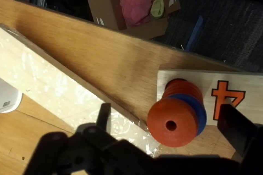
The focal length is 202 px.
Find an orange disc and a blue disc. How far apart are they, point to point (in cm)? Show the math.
Orange disc: at (160, 125), depth ≈ 14.6 cm
Blue disc: at (201, 117), depth ≈ 15.2 cm
Gap in the image plane ≈ 3.2 cm
Depth gap = 15.2 - 14.6 = 0.6 cm
Total distance = √(gap in the image plane² + depth gap²) = √(3.2² + 0.6²) = 3.3 cm
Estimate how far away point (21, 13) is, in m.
0.237
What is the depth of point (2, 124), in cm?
29.6
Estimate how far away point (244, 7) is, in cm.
91.2
